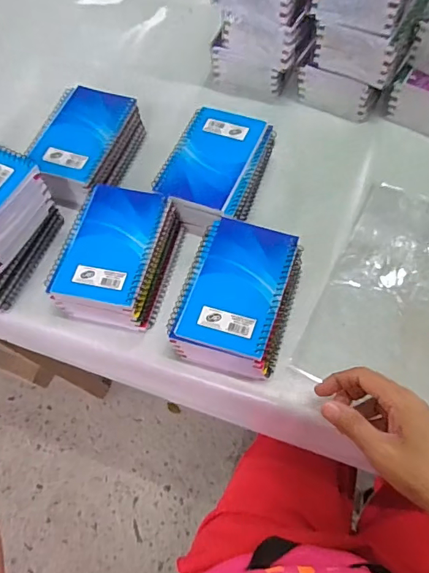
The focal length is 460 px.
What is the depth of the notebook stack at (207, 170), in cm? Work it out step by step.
Edges: (235, 113), (190, 230)
True size ≈ 14.5 cm
Apparent size = √((235 - 190)² + (230 - 113)²) = 125 px
Depth = focal length × true size / apparent size = 460 × 14.5 / 125 = 53.4 cm
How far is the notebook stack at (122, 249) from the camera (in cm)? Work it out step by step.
Edges: (137, 190), (93, 322)
True size ≈ 14.8 cm
Apparent size = √((137 - 93)² + (322 - 190)²) = 139 px
Depth = focal length × true size / apparent size = 460 × 14.8 / 139 = 49.0 cm
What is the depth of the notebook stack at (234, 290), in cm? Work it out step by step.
Edges: (255, 224), (215, 369)
True size ≈ 15.0 cm
Apparent size = √((255 - 215)² + (369 - 224)²) = 150 px
Depth = focal length × true size / apparent size = 460 × 15.0 / 150 = 46.0 cm
